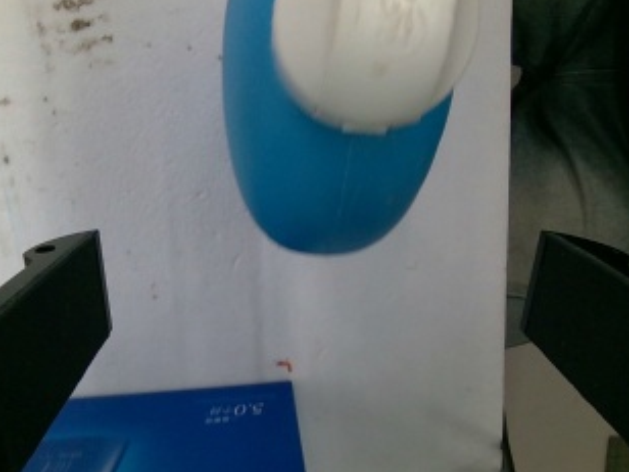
Report the depth value at pixel [346, 307]. I need it in inches. -> 10.9 in
pixel [242, 411] or pixel [344, 460] nearer to camera -> Pixel [242, 411]
Quick one: depth of pixel [25, 123] in inches? -> 9.1 in
Report the point-to-point distance between pixel [264, 374] and pixel [25, 123]. I need it in inches. -> 8.0 in
Judge whether pixel [499, 88] lies more than 20 in away from the camera. (yes/no) -> No
